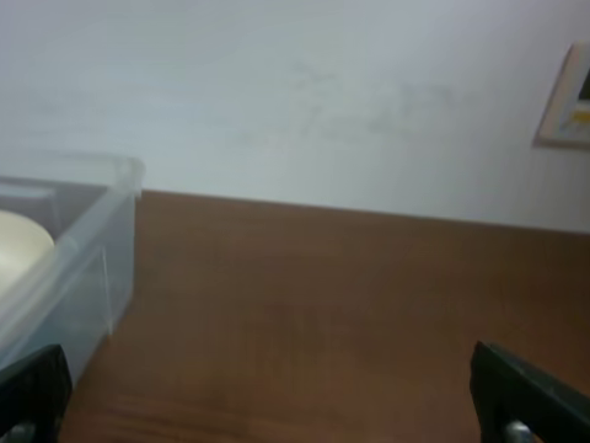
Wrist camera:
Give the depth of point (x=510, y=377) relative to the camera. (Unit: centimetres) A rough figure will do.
It's about 8 cm away.
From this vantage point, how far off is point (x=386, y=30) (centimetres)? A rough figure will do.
Somewhere near 54 cm.
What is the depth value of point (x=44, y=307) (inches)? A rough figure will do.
About 8 in.
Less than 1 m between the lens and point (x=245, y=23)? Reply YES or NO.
YES
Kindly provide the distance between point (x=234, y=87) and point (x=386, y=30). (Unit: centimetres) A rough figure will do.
approx 22 cm
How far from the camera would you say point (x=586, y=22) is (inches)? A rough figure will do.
Its depth is about 21 in.
